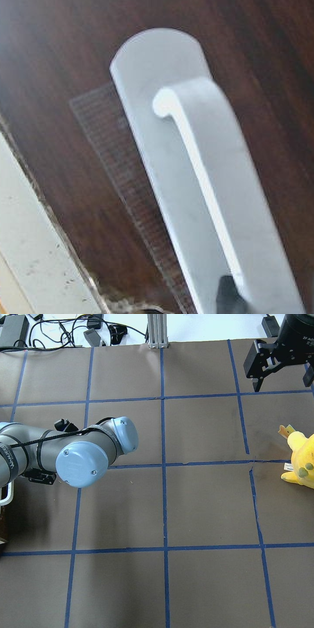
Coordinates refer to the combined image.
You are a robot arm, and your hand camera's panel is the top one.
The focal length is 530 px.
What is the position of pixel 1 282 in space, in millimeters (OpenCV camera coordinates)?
(-76, 62, 275)

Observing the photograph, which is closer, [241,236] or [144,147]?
[241,236]

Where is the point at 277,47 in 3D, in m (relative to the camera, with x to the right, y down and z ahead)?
(0.066, -0.061, 0.286)

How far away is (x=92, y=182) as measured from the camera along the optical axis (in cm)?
17.0

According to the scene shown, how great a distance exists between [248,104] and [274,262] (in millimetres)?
66

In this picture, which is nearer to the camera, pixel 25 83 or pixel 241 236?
pixel 241 236

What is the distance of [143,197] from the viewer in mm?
171

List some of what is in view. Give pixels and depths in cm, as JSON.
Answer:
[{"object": "white bar", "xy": [213, 170], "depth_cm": 13.4}]

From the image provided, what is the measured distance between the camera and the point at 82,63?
0.566 ft

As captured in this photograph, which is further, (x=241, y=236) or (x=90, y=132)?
(x=90, y=132)

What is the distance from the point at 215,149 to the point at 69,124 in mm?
56

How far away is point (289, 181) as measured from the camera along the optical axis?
0.911 ft

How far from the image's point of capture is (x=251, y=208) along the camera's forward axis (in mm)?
135

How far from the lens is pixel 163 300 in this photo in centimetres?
17.0

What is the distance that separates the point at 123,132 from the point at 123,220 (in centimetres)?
2.8

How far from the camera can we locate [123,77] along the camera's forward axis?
16.0 centimetres

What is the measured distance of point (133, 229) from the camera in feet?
0.558

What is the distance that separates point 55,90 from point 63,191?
1.24 inches
